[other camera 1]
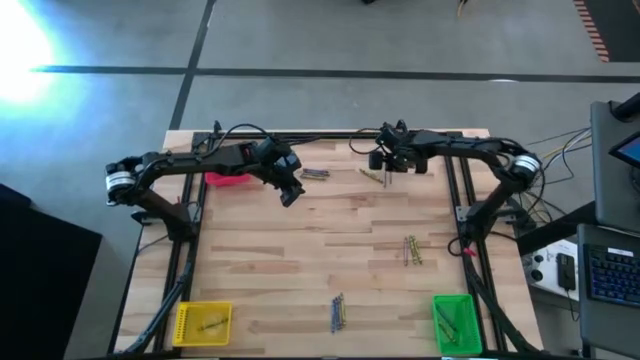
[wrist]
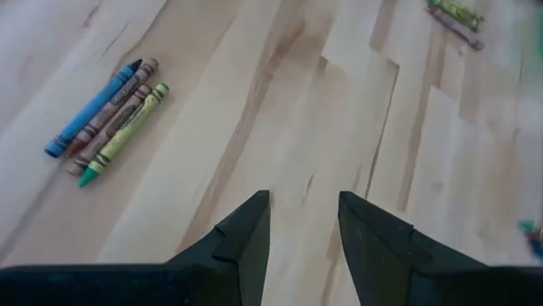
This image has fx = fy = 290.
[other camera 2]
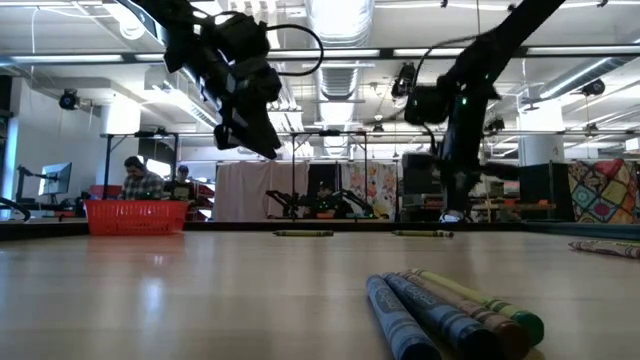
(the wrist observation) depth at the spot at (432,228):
274 mm
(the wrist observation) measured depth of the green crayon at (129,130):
210 mm
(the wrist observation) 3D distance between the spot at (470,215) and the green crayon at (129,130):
327 mm
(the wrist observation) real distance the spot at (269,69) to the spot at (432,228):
214 mm
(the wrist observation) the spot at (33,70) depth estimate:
207 mm
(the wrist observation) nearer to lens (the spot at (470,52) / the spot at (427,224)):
the spot at (427,224)
